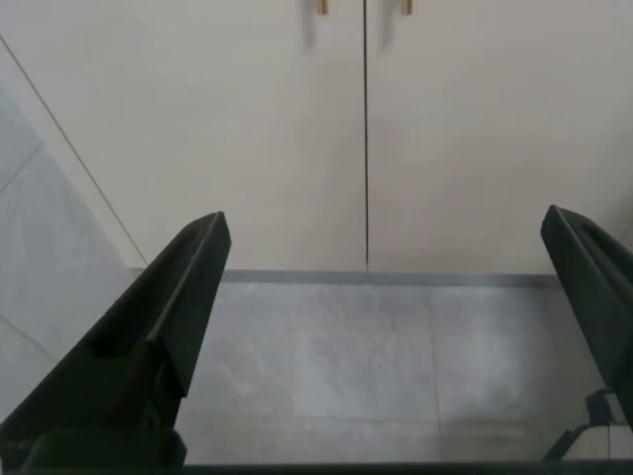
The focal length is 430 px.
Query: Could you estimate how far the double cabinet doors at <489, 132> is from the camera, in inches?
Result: Around 21.3 in.
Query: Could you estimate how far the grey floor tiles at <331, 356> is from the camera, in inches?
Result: Around 32.7 in.
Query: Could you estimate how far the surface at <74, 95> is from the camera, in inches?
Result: Around 22.3 in.
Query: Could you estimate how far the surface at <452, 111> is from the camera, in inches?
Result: Around 20.6 in.
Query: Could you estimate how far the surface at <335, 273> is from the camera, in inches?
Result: Around 36.1 in.
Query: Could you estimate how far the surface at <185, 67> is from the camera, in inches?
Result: Around 20.5 in.
